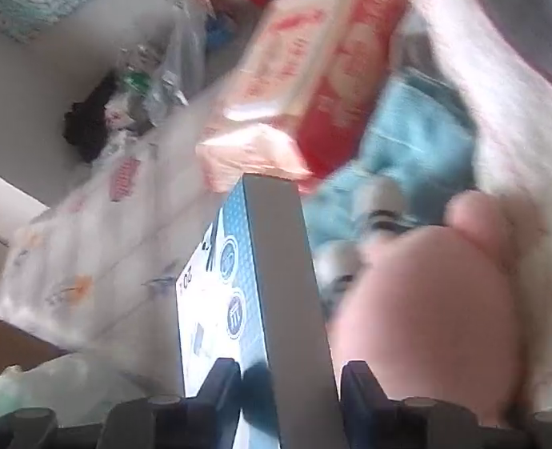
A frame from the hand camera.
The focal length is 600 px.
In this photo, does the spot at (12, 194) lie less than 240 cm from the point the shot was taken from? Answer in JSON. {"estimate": true}
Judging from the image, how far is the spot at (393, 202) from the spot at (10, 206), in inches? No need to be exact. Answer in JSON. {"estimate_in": 78}
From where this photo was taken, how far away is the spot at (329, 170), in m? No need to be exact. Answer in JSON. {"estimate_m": 0.40}
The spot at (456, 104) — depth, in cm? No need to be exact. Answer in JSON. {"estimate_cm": 29}
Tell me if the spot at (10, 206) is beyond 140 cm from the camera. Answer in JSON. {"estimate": true}
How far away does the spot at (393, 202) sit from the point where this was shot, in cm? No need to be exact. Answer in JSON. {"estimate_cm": 29}
